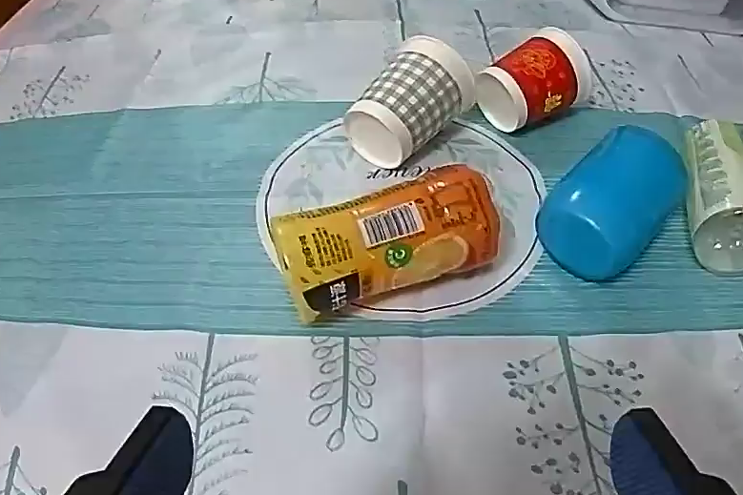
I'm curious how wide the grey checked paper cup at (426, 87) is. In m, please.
0.060 meters

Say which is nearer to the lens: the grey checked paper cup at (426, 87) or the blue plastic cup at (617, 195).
the blue plastic cup

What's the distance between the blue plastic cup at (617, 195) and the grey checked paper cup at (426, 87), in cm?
15.5 centimeters

